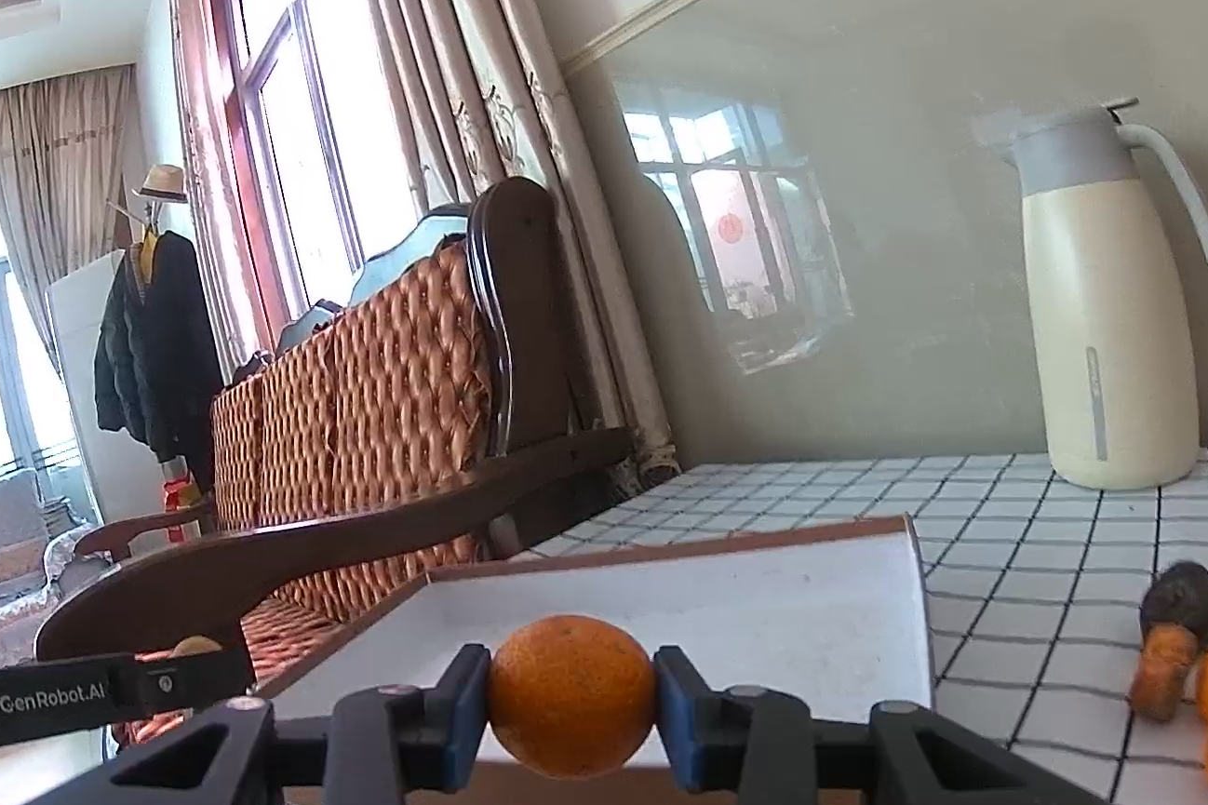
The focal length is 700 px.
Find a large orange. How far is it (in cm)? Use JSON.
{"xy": [570, 690], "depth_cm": 11.6}
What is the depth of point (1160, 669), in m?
0.182
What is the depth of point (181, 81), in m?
1.766
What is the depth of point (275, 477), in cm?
143.1
